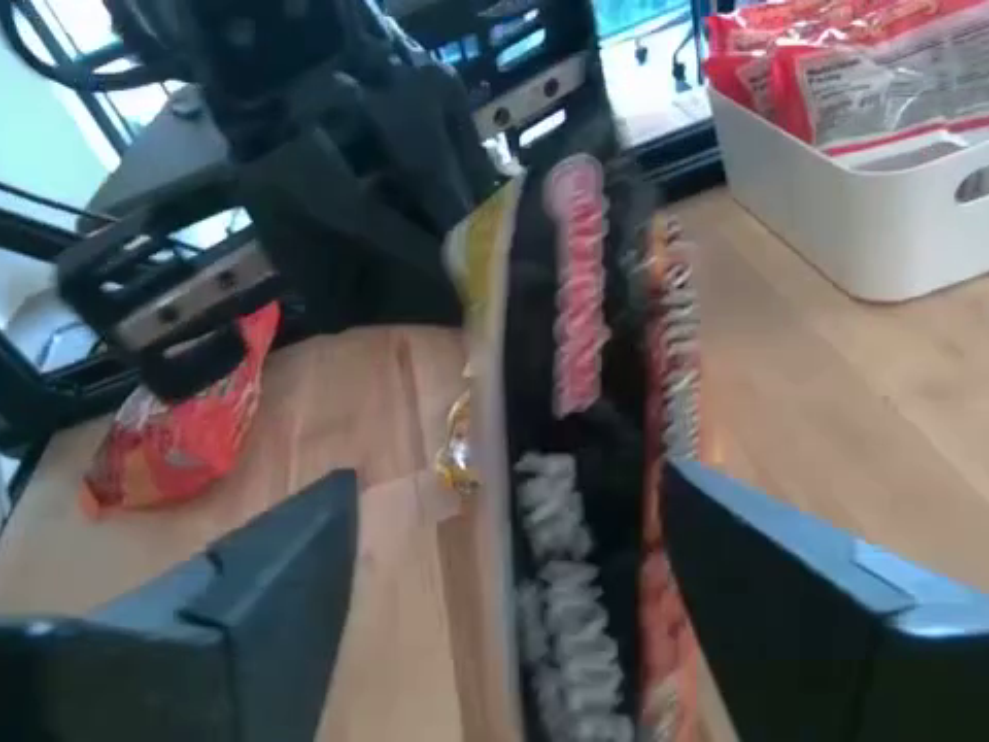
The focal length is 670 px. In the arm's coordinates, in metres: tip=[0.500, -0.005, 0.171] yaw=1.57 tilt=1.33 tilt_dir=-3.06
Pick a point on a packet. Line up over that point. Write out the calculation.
Packet: pixel (590, 413)
Spot straight below the gripper: (554, 583)
Error right in the picture ≈ 0.014 m
Error up in the picture ≈ 0.020 m
Picture right, in the arm's axes = (cos(yaw), sin(yaw)) = (cos(1.57), sin(1.57)) = (0.001, 1.000)
Picture up, in the arm's axes = (-sin(yaw), cos(yaw)) = (-1.000, 0.001)
Move = error right × picture right + error up × picture up = 0.014 × (0.001, 1.000) + 0.020 × (-1.000, 0.001) = (-0.020, 0.014) m
Target = tip + move = (0.500, -0.005) + (-0.020, 0.014) = (0.480, 0.009) m
Distance to move = √((-0.020)² + 0.014²) = 0.024 m
Already lined up (within 0.02 m)? 0.024 ≥ 0.02, so no
